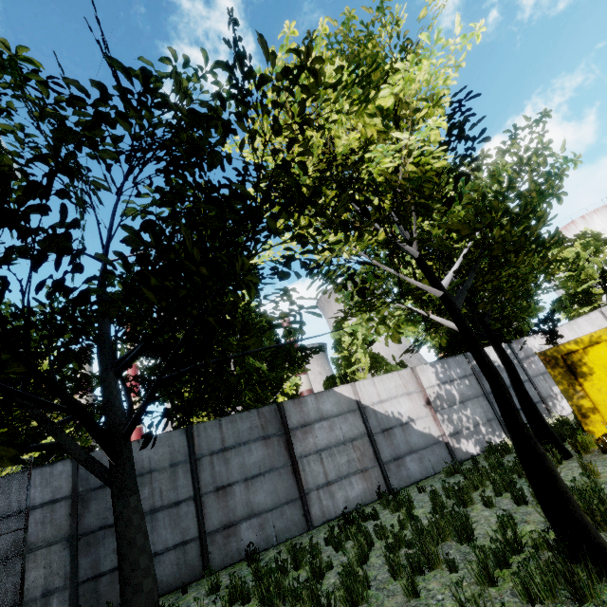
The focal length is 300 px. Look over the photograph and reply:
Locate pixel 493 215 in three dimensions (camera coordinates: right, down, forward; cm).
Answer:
(310, -143, 495)

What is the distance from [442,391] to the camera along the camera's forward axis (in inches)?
485

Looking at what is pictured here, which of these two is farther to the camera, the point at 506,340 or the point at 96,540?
the point at 506,340

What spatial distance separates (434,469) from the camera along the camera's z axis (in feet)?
35.2

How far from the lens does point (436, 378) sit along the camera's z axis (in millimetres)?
12523

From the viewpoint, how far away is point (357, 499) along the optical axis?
9.61 metres

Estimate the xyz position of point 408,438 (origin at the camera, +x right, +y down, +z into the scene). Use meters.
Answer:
(3.80, 4.91, 11.02)

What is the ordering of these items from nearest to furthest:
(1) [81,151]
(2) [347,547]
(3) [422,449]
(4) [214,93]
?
(4) [214,93]
(1) [81,151]
(2) [347,547]
(3) [422,449]

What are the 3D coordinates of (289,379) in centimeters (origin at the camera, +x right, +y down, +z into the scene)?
(-67, 374, 1486)

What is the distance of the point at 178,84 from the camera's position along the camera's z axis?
310cm

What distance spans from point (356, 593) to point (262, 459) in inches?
211

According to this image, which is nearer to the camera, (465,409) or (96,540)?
(96,540)

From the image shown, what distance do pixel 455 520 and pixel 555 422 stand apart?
30.5ft

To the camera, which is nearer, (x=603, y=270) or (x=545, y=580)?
(x=545, y=580)

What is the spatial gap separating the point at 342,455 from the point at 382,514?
219 cm

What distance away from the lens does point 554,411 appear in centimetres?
1340

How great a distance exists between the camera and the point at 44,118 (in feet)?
10.4

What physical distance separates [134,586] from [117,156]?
4.62 metres

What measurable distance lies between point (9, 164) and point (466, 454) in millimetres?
14274

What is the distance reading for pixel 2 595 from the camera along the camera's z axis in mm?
6207

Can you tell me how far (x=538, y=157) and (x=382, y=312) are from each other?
12.5 feet

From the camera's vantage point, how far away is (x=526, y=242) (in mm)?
4555

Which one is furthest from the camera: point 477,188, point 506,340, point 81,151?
point 506,340
